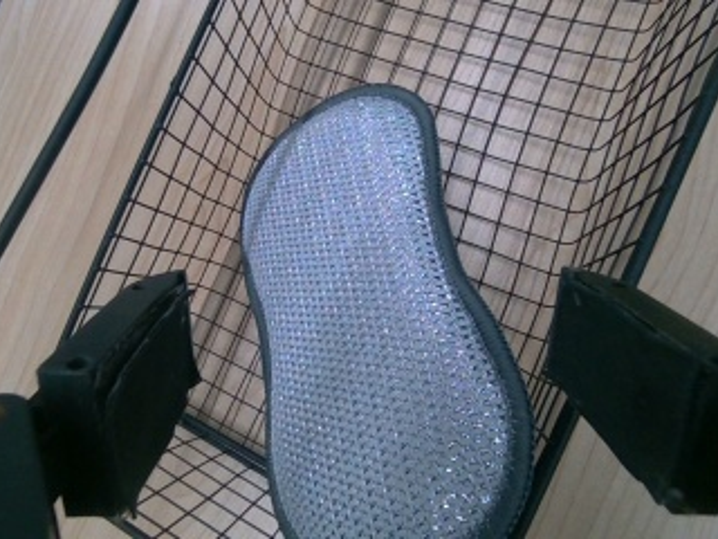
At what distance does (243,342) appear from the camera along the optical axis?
227mm

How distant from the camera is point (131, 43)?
25.2 cm

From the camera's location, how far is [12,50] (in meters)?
0.268

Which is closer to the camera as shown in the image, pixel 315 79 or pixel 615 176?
pixel 615 176

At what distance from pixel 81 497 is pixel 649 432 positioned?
0.273 feet

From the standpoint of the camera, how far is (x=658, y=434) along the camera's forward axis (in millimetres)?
74

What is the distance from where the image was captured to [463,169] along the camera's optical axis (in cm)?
21.2

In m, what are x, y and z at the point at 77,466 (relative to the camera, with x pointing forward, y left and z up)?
(0.063, 0.038, -0.027)

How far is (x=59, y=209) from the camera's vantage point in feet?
0.825

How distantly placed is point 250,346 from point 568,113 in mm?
171

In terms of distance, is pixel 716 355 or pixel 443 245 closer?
pixel 716 355

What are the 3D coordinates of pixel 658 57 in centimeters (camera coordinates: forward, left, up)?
(20.4, -12.0, 8.5)

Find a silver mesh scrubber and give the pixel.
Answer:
[373,326]

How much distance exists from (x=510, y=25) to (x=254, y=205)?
0.135m

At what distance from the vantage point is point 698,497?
7.2cm

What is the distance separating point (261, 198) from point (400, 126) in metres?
0.064

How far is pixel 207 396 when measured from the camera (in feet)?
0.746

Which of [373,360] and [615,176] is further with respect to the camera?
[615,176]
